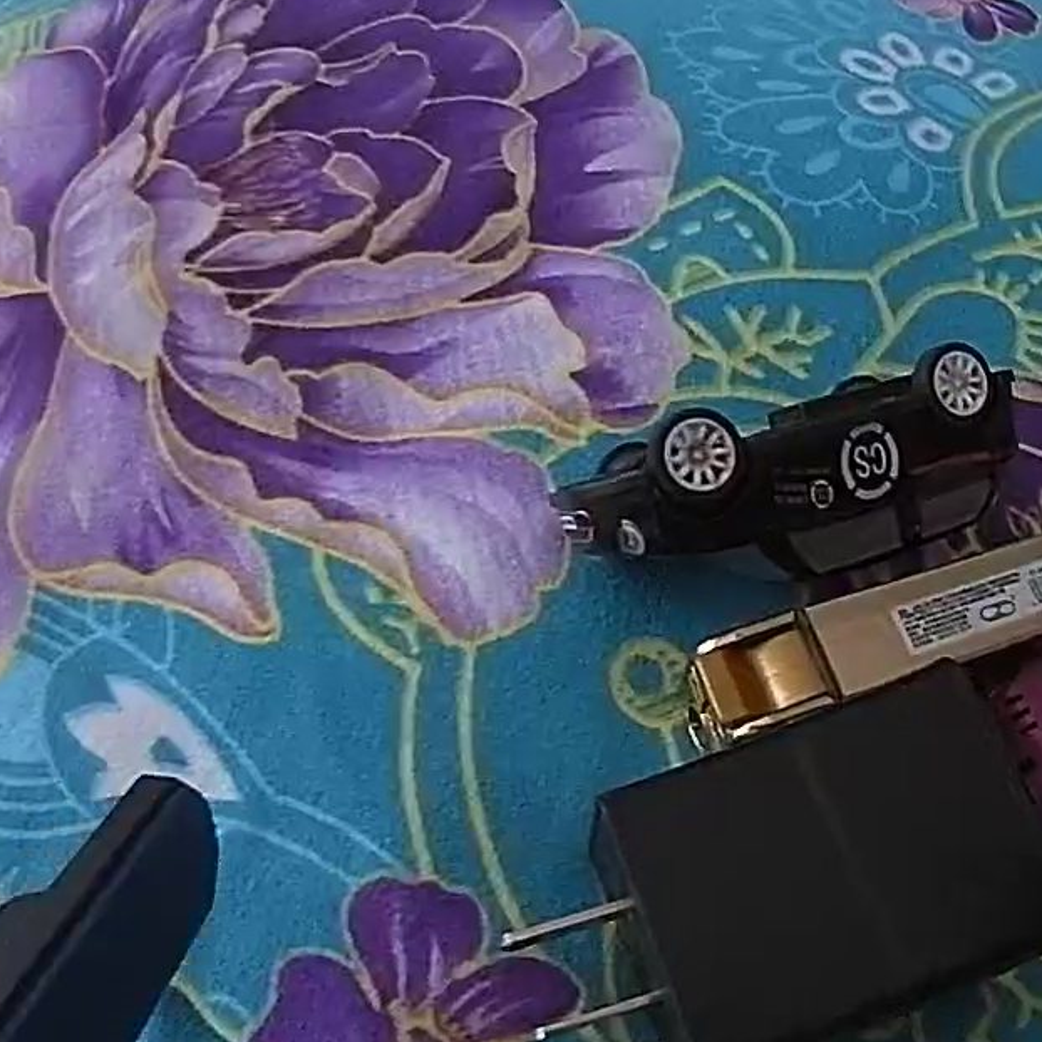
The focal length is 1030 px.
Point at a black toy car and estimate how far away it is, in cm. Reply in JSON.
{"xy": [863, 471], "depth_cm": 14.5}
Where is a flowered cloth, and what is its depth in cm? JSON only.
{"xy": [62, 342], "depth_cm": 17.2}
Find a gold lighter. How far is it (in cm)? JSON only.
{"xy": [761, 675], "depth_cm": 13.8}
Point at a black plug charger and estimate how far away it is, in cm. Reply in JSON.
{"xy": [853, 865], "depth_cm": 11.3}
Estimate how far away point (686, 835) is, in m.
0.115
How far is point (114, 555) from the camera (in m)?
0.152
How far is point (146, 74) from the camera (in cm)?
21.5
